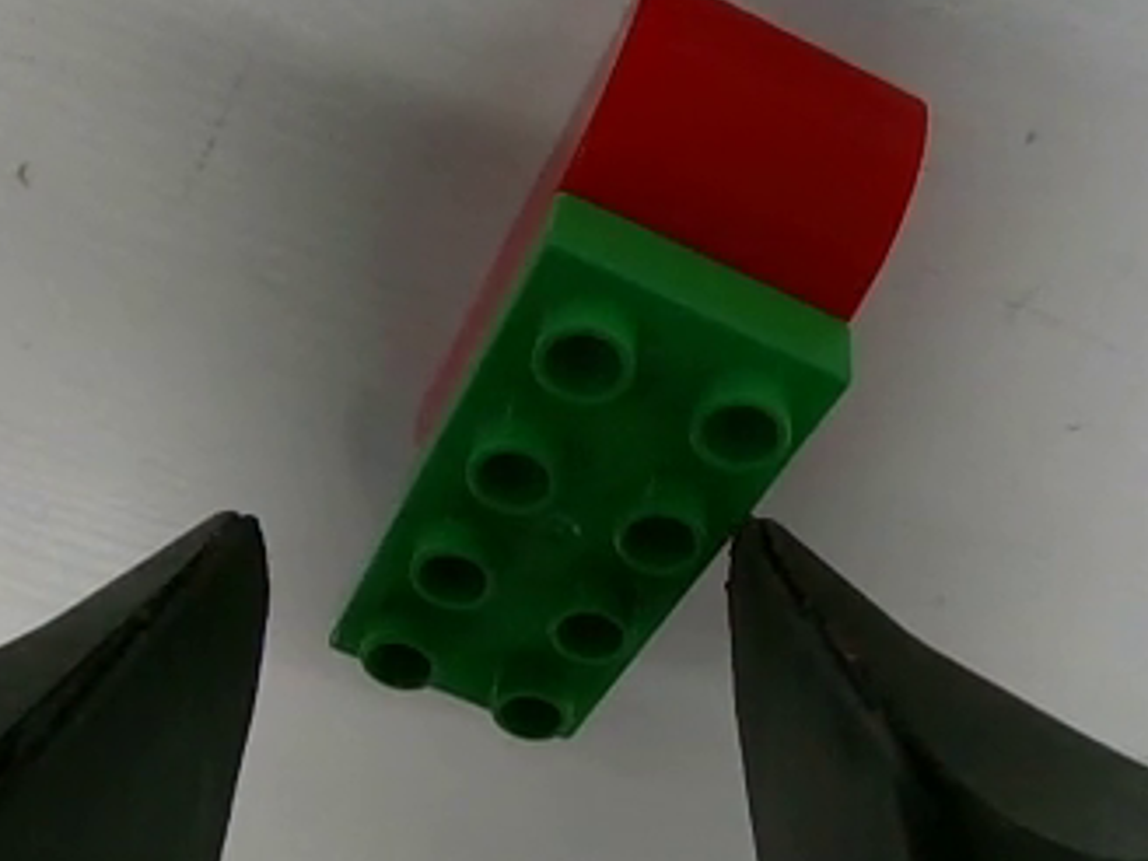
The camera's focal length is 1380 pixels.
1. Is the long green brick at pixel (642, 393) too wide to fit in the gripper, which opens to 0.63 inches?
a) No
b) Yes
b)
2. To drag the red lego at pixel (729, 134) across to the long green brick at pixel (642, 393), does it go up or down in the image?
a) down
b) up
a)
